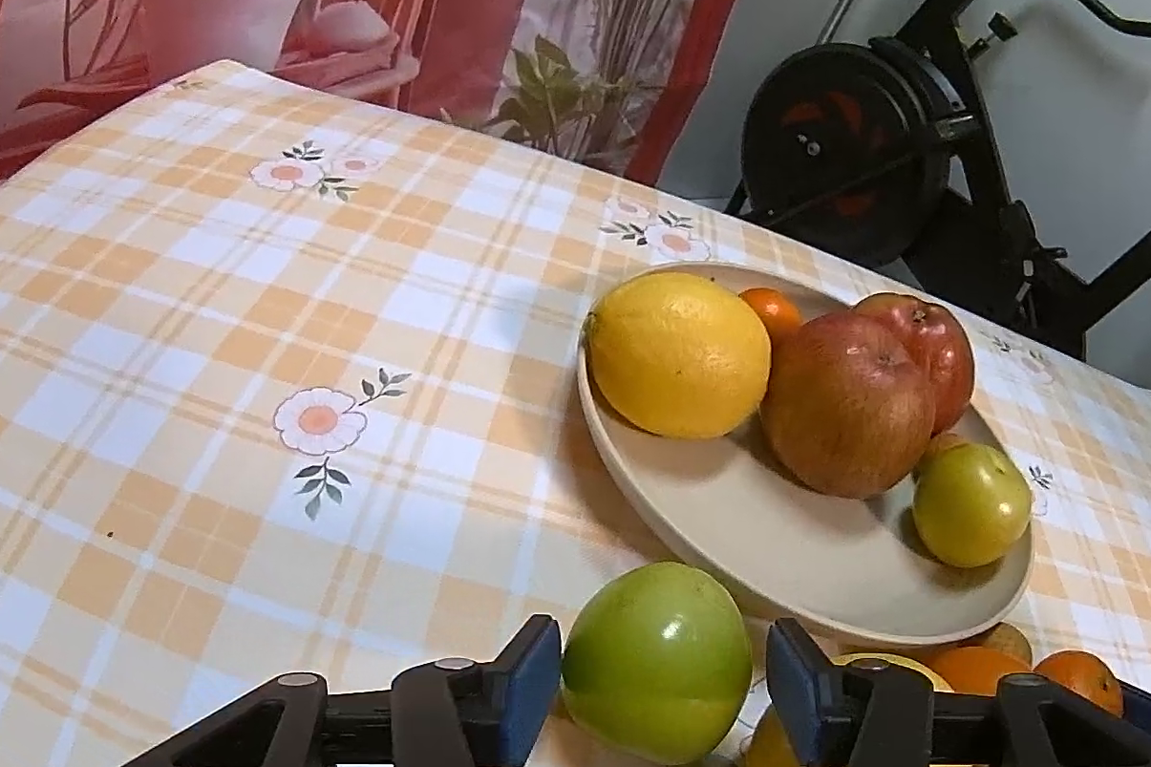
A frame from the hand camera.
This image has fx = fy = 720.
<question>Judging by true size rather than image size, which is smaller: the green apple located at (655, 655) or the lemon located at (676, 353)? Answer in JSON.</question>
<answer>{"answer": "green apple"}</answer>
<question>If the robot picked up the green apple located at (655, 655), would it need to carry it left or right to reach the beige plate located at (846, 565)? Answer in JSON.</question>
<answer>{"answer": "right"}</answer>
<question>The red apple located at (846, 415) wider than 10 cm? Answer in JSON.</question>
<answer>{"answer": false}</answer>
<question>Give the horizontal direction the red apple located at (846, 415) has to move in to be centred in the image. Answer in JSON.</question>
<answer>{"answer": "left"}</answer>
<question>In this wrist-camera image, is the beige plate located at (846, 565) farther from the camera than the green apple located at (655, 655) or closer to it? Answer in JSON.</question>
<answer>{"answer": "farther"}</answer>
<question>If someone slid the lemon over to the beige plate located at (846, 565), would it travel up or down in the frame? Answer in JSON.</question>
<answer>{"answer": "down"}</answer>
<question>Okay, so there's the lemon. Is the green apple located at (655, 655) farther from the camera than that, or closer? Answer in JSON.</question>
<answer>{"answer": "closer"}</answer>
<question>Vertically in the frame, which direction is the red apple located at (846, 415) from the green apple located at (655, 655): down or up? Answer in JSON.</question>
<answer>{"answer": "up"}</answer>
